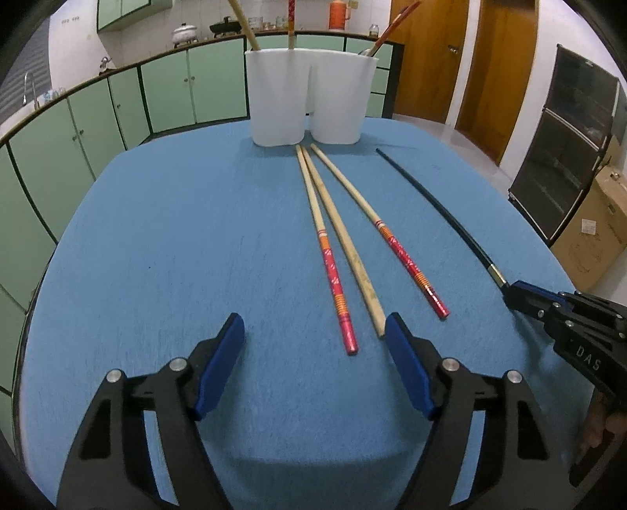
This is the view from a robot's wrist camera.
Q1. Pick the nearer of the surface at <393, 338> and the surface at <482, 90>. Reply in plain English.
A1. From the camera's viewpoint, the closer of the surface at <393, 338> and the surface at <482, 90> is the surface at <393, 338>.

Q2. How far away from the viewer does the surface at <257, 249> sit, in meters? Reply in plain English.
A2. The z-distance from the camera to the surface at <257, 249> is 0.164 meters.

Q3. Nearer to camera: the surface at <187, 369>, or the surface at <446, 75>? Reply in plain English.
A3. Of the surface at <446, 75> and the surface at <187, 369>, the one nearer the lens is the surface at <187, 369>.

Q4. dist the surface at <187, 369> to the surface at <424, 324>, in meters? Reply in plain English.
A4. Straight-line distance, the surface at <187, 369> to the surface at <424, 324>: 0.127 meters.

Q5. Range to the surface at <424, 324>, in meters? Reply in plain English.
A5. The photo places the surface at <424, 324> at a depth of 0.131 meters.

